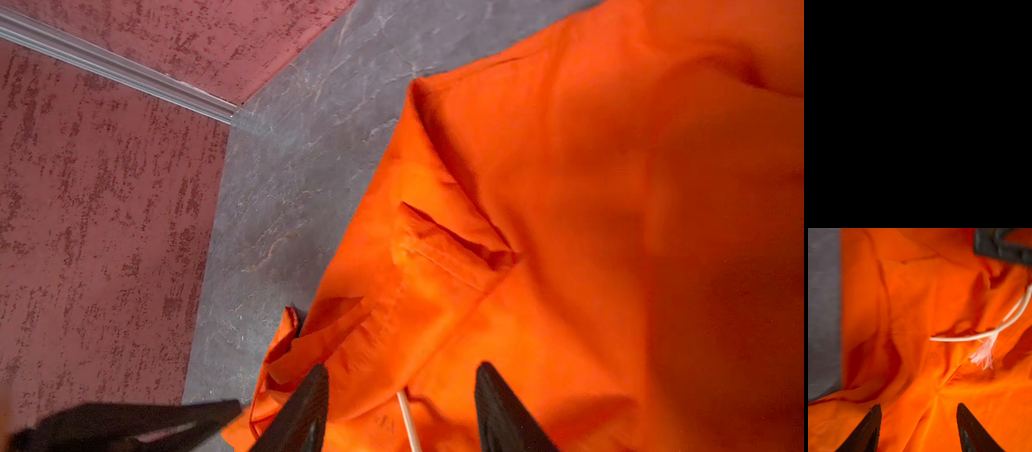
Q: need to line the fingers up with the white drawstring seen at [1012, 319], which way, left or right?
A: right
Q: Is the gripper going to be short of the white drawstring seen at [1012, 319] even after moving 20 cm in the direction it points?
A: no
